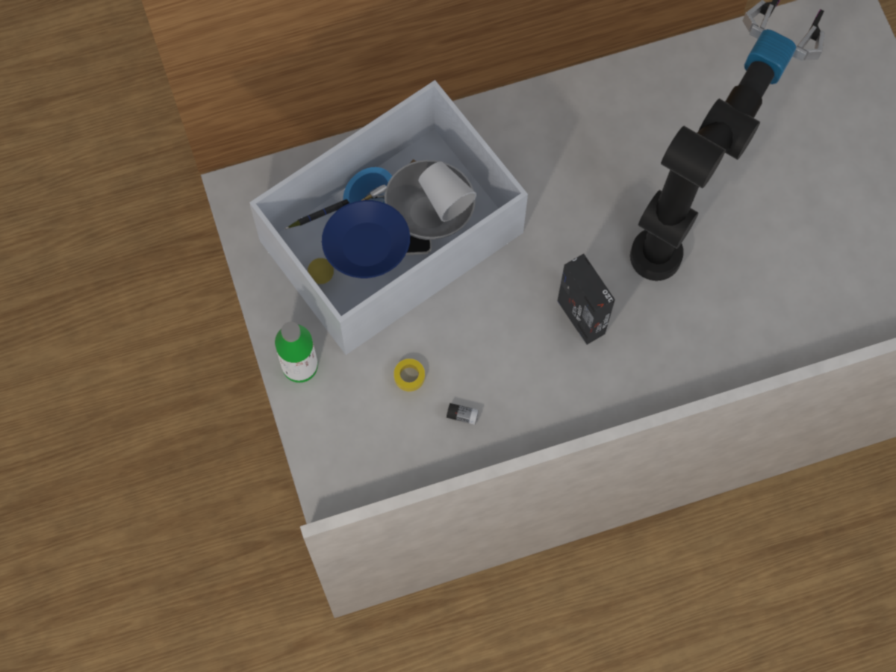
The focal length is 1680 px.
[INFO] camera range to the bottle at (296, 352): 271 cm
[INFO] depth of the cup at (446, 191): 277 cm
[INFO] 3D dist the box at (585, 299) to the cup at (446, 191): 29 cm
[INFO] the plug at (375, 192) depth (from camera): 282 cm
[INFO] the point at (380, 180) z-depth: 292 cm
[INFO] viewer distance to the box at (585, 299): 272 cm
